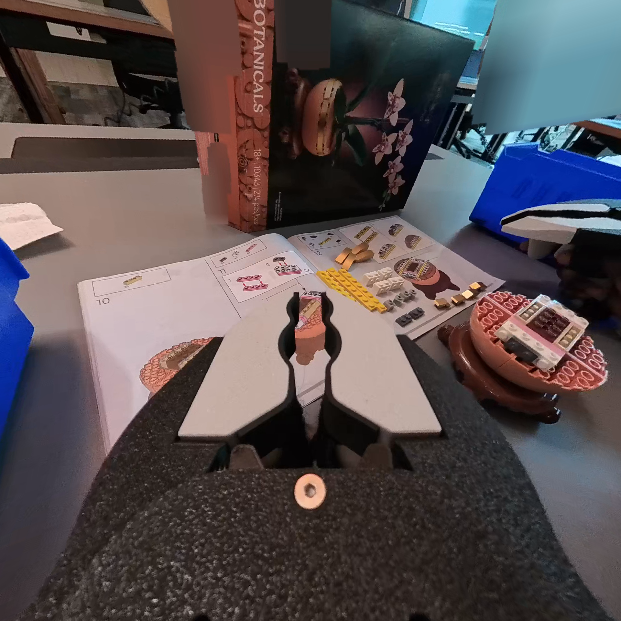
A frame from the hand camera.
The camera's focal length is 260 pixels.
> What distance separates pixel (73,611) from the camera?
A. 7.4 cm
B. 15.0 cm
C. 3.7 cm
C.
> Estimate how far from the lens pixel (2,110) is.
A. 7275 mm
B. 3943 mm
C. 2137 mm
C.
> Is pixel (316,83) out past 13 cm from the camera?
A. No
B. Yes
B.
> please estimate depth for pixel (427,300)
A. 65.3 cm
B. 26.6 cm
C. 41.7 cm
B.
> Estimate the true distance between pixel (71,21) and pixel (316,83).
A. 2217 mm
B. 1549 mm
B.
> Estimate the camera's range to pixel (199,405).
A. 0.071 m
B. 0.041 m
A.
